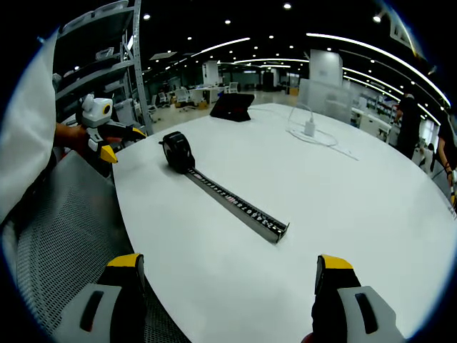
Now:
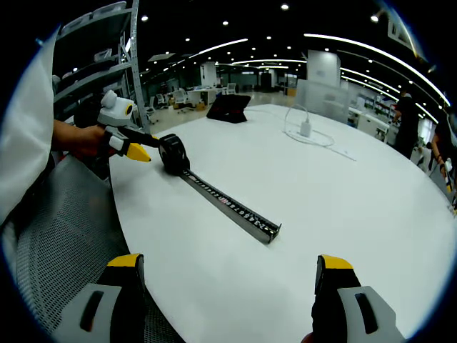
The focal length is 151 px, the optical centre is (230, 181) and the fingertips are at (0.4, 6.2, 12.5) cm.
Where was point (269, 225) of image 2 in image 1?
[277, 224]
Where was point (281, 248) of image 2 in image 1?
[287, 247]
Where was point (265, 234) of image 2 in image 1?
[273, 233]
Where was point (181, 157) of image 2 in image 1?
[186, 155]
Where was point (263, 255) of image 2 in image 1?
[269, 254]
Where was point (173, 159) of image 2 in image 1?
[178, 157]
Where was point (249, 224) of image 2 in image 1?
[257, 223]
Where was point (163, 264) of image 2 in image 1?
[167, 263]
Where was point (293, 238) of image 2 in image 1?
[300, 237]
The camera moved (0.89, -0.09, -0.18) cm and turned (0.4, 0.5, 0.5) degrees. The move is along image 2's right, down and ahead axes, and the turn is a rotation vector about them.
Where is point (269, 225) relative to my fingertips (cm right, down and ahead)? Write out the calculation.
Match in image 1: (277, 224)
Lens distortion: small
Without the rotation = (277, 224) rotated by (-0.4, -0.5, -0.5) degrees = (276, 225)
Disparity in x = 276 - 269 = 7 px, too small to triangulate
Estimated depth: about 19.6 cm
Right of the camera: about 5.3 cm
Down from the camera: about 6.0 cm
Offset = (right, down, depth) - fingertips = (5.3, 6.0, 19.6) - (0.4, 6.2, 12.5) = (4.9, -0.2, 7.1) cm
Between the fingers? no
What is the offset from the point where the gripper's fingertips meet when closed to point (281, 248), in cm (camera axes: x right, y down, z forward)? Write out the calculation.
Match in image 1: (287, 247)
Lens distortion: too large to triangulate
Estimated depth: about 17.9 cm
Right of the camera: about 6.8 cm
Down from the camera: about 8.8 cm
Offset = (right, down, depth) - fingertips = (6.8, 8.8, 17.9) - (0.4, 6.2, 12.5) = (6.4, 2.6, 5.4) cm
Between the fingers? no
